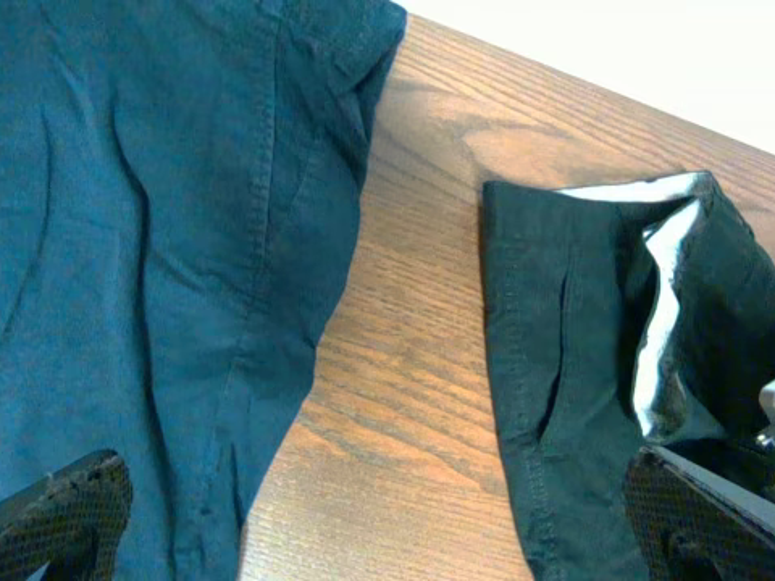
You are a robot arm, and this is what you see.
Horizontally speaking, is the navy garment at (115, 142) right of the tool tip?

No.

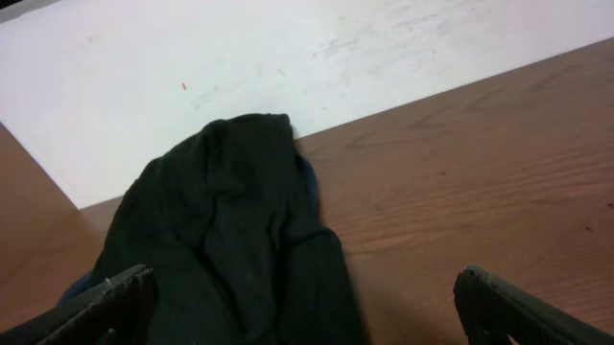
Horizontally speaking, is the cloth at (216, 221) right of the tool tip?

No.

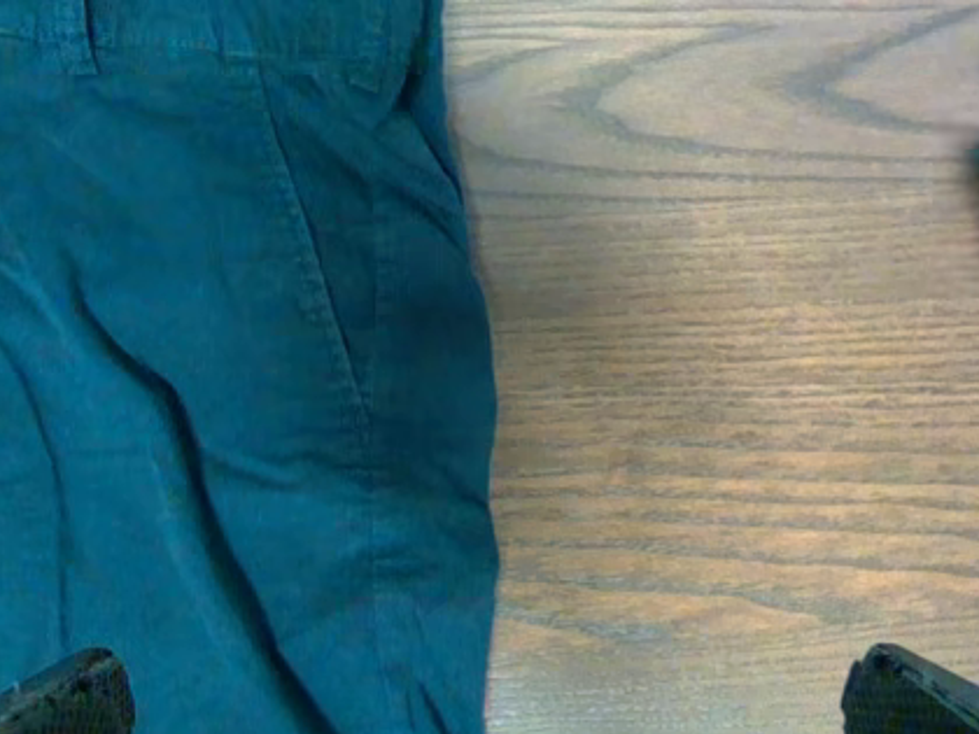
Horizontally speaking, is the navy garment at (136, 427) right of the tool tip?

No.

